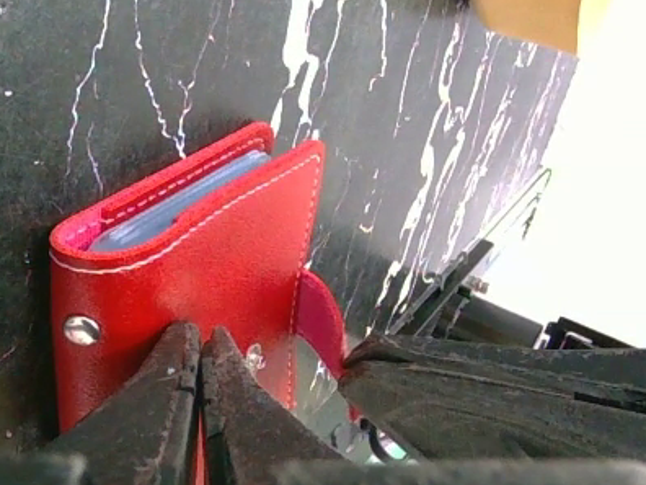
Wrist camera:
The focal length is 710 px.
(1) Depth of the stitched red leathery card holder at column 212, row 253 from the viewer?
Solution: It's roughly 13.7 cm from the lens.
(2) Which has more distance from the camera: the spot at pixel column 64, row 262 or the spot at pixel column 343, row 358?
Solution: Looks like the spot at pixel column 343, row 358.
(3) Would the spot at pixel column 560, row 162 be farther from the viewpoint than the spot at pixel column 207, row 415? (Y/N)
Solution: Y.
(4) Quick one: depth of the spot at pixel column 615, row 186?
Solution: 70.5 cm.
(5) Compute the depth of the spot at pixel column 168, row 382 in camera coordinates.
Solution: The camera is 10.3 cm from the spot at pixel column 168, row 382.
(6) What's the depth of the spot at pixel column 203, row 335 in this frame?
Solution: It's about 14.4 cm away.
